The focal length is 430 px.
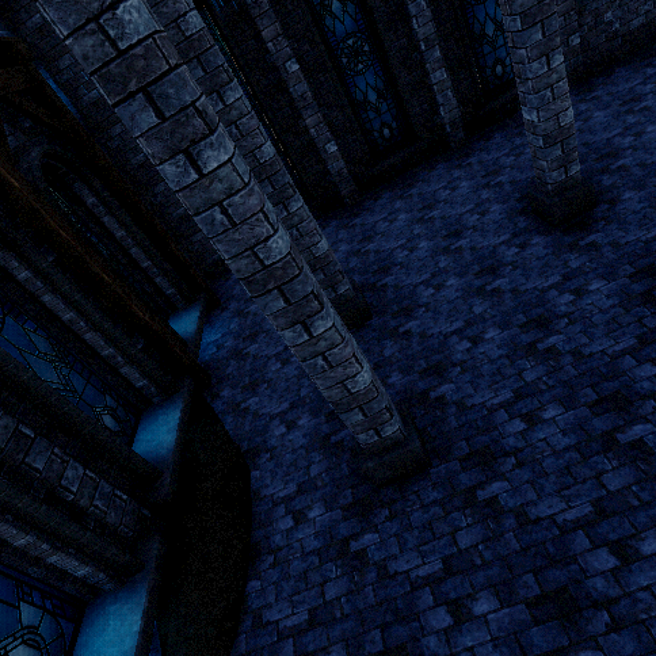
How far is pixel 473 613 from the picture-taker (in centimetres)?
394

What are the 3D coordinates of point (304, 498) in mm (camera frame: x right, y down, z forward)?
(-302, 2168, 5610)

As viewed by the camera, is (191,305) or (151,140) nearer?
(151,140)

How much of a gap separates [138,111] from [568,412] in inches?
195

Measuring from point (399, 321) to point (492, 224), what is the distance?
2.69 m

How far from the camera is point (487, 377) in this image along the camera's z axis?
563cm

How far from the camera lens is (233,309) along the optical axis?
10.2m

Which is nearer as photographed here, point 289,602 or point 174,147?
point 174,147

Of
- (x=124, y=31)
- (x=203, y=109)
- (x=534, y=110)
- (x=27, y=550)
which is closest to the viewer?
(x=124, y=31)

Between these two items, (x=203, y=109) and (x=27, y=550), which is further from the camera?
(x=27, y=550)

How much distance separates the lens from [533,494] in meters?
4.41

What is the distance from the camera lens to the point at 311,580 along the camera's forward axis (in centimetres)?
482

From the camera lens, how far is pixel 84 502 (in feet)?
16.6

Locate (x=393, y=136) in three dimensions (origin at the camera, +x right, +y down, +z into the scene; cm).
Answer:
(169, -492, 1098)

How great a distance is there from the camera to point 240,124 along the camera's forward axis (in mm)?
5543

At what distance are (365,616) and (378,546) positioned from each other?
65 cm

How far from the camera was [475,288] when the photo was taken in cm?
694

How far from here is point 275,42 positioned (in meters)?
9.03

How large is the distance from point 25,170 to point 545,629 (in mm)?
8707

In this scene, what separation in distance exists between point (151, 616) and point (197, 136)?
499 cm

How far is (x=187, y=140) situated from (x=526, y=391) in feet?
14.9

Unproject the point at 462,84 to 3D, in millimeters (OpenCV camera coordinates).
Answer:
(3244, -5856, 10285)

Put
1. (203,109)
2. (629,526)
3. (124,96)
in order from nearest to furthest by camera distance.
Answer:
1. (124,96)
2. (203,109)
3. (629,526)
